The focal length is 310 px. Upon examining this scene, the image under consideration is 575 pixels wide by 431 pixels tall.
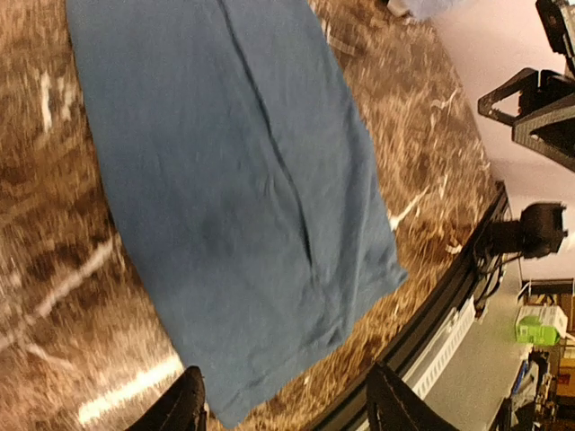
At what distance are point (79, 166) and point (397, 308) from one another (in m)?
0.322

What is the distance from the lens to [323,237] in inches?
10.29

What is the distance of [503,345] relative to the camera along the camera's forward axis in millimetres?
523

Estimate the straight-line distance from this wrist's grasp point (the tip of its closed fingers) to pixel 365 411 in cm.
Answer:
2.9

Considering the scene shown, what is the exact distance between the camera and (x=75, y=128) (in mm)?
163

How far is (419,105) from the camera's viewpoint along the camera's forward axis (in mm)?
392

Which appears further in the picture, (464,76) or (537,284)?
(537,284)

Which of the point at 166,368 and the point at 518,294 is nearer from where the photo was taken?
the point at 166,368

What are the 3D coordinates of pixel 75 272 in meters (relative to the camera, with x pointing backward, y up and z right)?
(-0.155, -0.034, -0.123)

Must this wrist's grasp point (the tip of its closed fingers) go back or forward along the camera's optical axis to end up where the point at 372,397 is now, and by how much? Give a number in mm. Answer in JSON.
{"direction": "back", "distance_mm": 23}

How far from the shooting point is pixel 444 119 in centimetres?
43.7

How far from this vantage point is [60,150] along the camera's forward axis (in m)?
0.156

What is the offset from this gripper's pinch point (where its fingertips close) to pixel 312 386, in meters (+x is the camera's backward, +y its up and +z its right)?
(-0.146, -0.093, 0.026)

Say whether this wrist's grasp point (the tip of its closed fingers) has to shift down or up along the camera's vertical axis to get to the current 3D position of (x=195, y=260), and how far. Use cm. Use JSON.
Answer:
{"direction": "up", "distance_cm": 2.5}

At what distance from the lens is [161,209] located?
0.612 feet

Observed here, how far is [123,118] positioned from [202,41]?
89 millimetres

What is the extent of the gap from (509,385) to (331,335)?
74.4 centimetres

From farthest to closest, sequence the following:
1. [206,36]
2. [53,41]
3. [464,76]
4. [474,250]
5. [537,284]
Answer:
[537,284]
[464,76]
[474,250]
[206,36]
[53,41]

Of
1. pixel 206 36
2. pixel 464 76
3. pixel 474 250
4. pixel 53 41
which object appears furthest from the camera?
pixel 464 76

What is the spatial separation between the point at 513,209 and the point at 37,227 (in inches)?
33.80

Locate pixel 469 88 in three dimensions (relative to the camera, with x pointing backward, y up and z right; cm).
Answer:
(-53.4, 27.4, 40.5)

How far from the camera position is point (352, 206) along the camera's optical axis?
28.1 centimetres

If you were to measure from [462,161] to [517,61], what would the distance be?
293 millimetres

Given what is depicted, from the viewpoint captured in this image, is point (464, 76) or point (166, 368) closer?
point (166, 368)

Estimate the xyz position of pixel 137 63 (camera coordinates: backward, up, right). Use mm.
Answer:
(-177, 104, -97)

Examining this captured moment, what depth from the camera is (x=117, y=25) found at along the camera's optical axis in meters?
0.172

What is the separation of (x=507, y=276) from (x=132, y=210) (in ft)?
2.327
